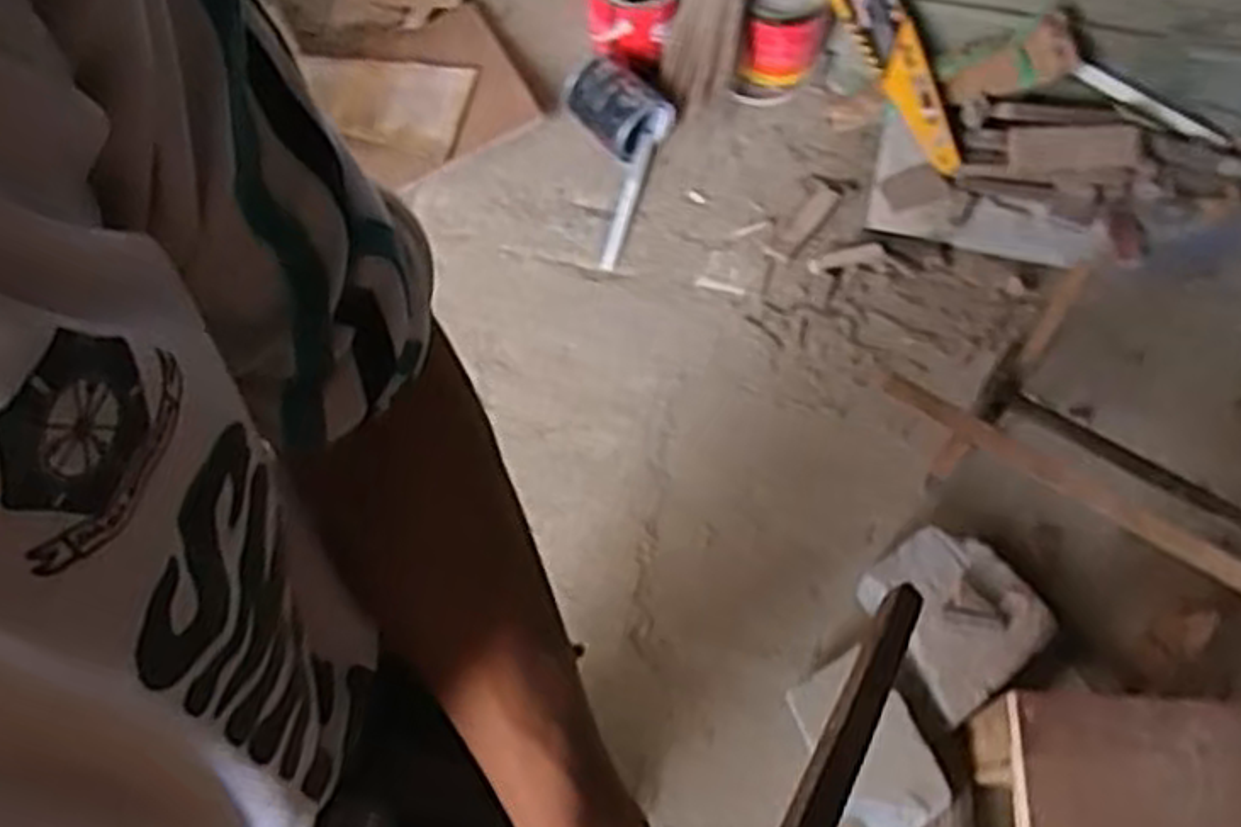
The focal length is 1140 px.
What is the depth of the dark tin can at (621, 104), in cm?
174.3
